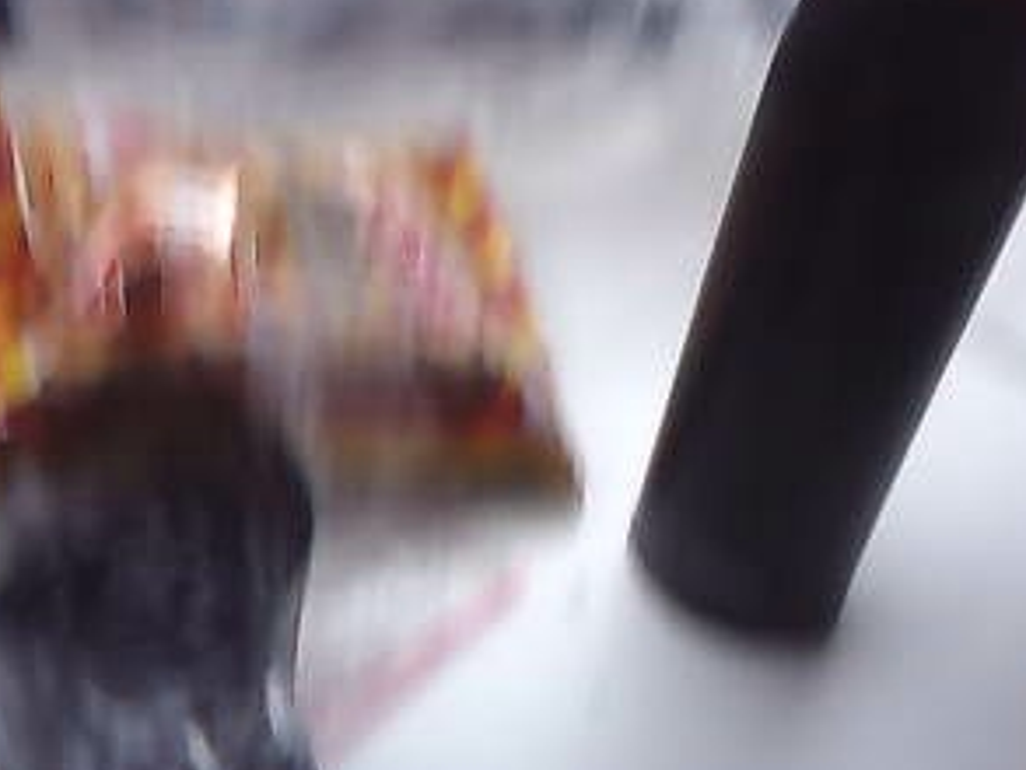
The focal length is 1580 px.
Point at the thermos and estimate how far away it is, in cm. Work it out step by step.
Position in the image: (856, 281)
Opposite edges: (751, 125), (1001, 251)
Size in pixels = sqrt((1001 - 751)^2 + (251 - 125)^2) = 280 px
True size ≈ 6.3 cm
Depth = focal length * true size / size in pixels = 1580 * 6.3 / 280 = 35.5 cm
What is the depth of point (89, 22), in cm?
54.6
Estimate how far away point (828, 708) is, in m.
0.432
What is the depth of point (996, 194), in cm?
34.5
